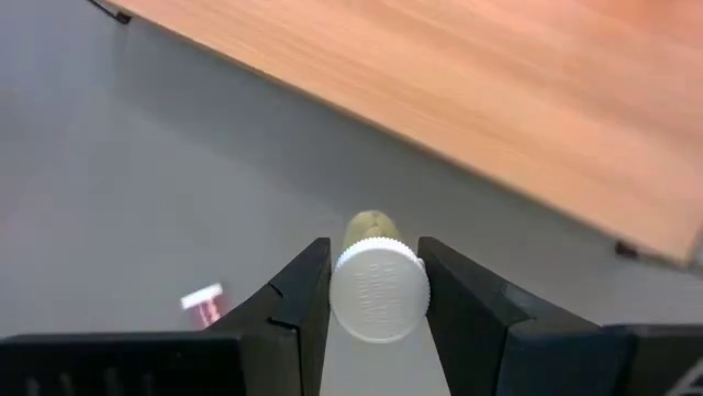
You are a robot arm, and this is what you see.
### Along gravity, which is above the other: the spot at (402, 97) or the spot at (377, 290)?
spot at (377, 290)

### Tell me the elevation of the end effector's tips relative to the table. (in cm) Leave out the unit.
9.1

